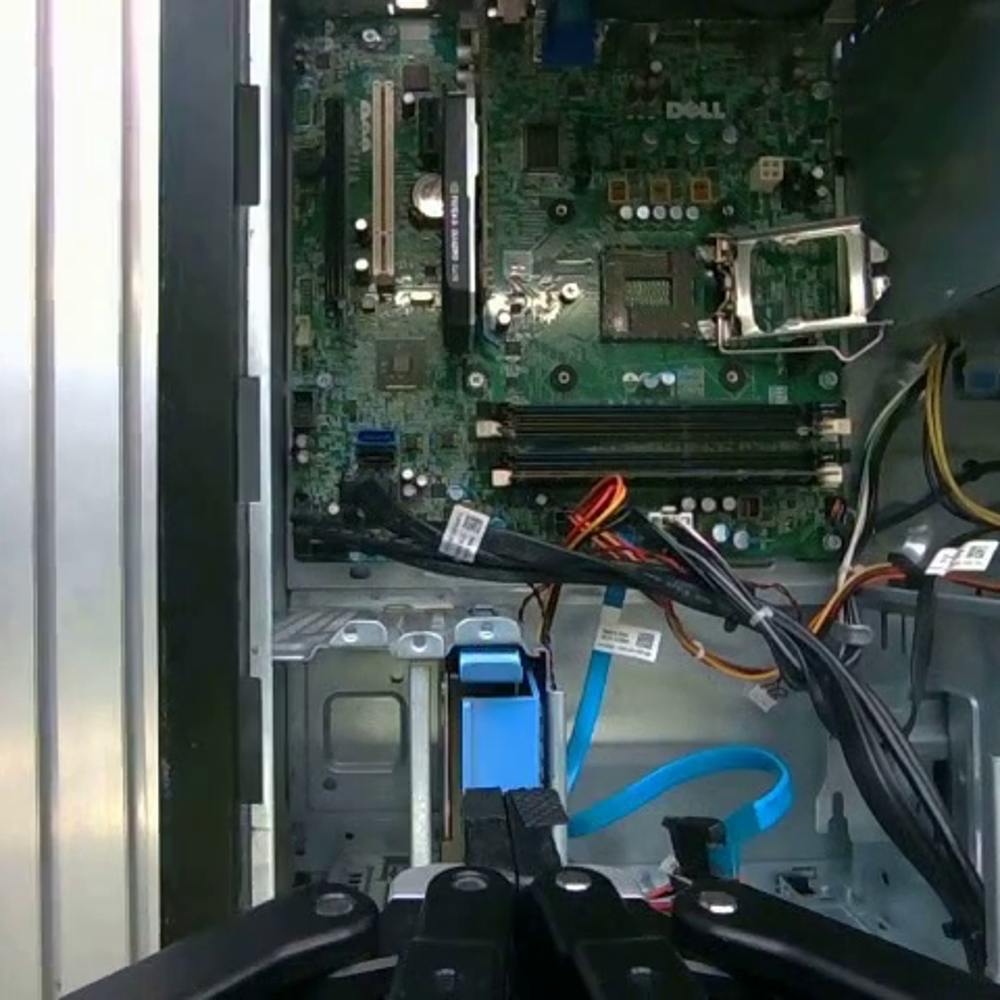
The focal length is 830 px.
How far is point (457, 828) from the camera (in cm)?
22.1
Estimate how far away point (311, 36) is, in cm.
36.7
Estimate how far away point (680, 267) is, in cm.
36.5
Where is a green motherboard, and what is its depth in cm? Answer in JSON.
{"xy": [692, 134], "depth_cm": 36.3}
